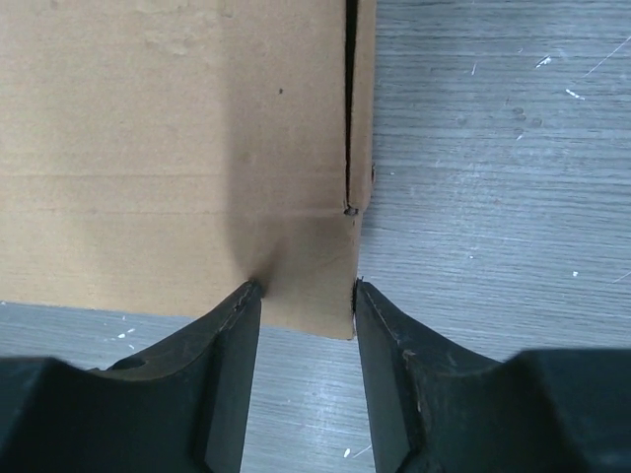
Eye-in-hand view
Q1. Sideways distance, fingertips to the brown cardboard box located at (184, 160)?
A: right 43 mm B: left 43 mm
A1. B: left 43 mm

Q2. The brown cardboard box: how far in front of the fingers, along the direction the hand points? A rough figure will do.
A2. 29 mm

